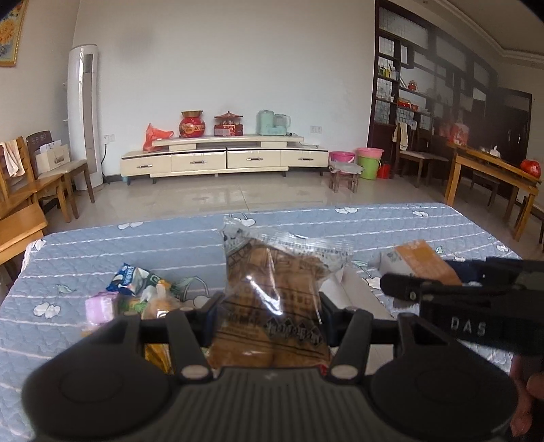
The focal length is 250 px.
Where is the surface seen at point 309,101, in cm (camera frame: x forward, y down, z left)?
(268.5, -159.3, -45.7)

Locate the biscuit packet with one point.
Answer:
[421, 258]

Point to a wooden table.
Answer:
(493,170)

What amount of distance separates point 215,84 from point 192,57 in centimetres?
43.9

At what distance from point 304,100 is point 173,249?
2760 millimetres

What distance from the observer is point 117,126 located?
7.832ft

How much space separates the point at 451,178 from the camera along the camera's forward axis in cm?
234.1

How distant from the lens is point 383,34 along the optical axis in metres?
2.368

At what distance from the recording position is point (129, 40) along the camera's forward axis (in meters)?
1.914

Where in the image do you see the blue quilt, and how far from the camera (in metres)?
(102, 245), 0.510 metres

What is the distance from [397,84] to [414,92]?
366mm

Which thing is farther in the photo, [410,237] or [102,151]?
[102,151]

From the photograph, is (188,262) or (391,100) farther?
(391,100)

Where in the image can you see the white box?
(353, 289)

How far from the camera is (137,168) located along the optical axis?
2.466m

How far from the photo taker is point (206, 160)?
2.595 m

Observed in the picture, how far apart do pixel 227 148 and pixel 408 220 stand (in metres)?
2.306

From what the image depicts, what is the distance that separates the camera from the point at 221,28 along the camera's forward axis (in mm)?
2088

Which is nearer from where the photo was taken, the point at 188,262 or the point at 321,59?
the point at 188,262

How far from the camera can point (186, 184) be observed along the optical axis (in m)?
2.607

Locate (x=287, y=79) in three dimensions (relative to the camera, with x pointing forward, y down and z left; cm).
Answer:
(252.0, -179.7, -20.2)
